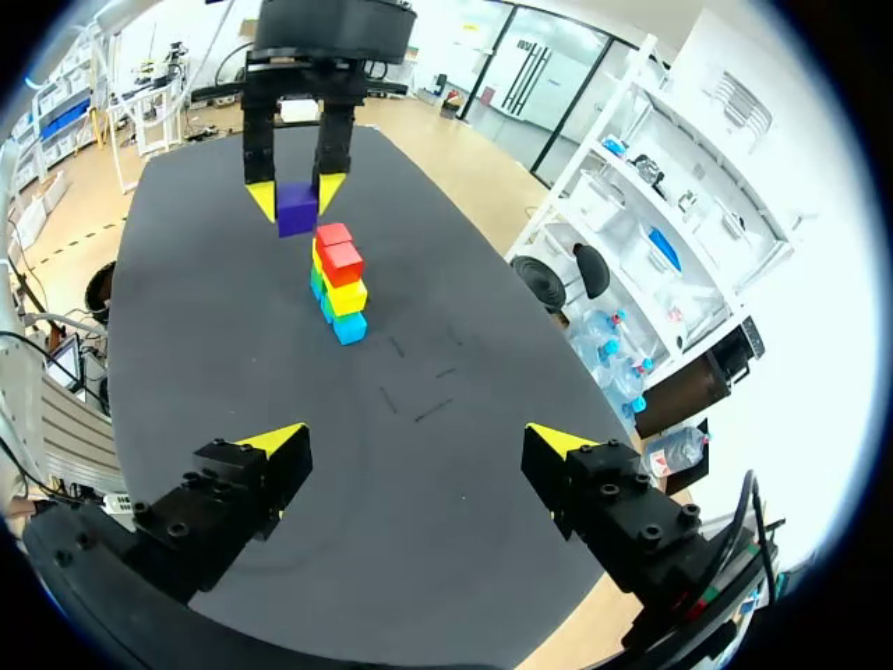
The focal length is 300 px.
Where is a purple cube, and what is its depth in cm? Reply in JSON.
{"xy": [296, 198], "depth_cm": 18.2}
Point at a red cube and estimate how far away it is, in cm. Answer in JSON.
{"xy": [342, 261], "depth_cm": 26.2}
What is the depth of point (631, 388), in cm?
108.4
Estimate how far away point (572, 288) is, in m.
1.290
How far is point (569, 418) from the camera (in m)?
0.401
